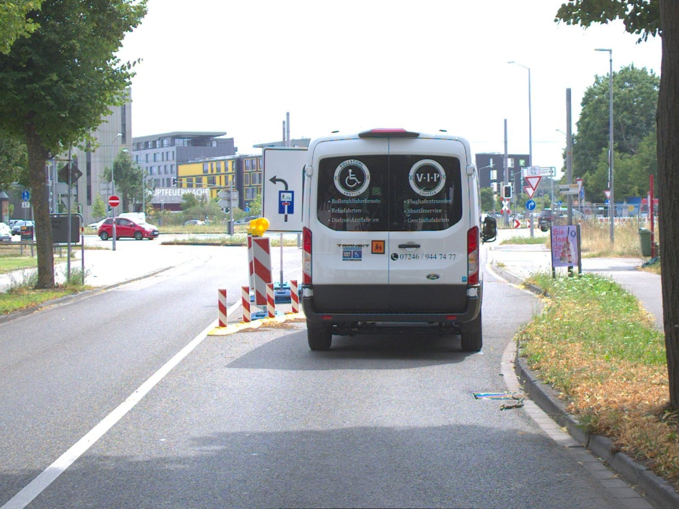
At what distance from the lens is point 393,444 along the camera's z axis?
9.82m

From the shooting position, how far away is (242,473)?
8.67m

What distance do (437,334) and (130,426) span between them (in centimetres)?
632

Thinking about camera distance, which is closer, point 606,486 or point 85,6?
point 606,486

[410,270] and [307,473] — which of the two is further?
[410,270]

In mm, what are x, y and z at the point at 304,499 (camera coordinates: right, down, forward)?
(-190, 1313, 7854)

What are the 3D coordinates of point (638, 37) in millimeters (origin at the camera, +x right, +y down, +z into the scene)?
(2315, -1674, 11219)

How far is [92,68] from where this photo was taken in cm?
3028

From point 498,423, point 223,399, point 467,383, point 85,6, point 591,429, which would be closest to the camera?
point 591,429

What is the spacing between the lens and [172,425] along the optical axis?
10634mm

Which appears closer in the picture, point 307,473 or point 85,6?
point 307,473

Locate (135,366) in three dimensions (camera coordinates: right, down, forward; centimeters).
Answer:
(-214, 116, 1527)

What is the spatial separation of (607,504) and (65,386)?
710 cm

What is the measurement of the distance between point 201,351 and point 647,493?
9.15 metres

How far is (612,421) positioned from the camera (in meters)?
9.77

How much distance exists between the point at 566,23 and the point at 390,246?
4.48m

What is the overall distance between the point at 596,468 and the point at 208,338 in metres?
10.2

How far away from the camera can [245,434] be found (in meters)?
10.2

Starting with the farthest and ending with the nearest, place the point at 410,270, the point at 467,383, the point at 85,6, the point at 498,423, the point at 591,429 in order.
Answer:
the point at 85,6 → the point at 410,270 → the point at 467,383 → the point at 498,423 → the point at 591,429

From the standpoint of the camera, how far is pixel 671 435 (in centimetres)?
898

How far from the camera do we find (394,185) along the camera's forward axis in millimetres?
15332

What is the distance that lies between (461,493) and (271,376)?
20.4 ft

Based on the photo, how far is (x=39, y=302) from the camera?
2659 centimetres
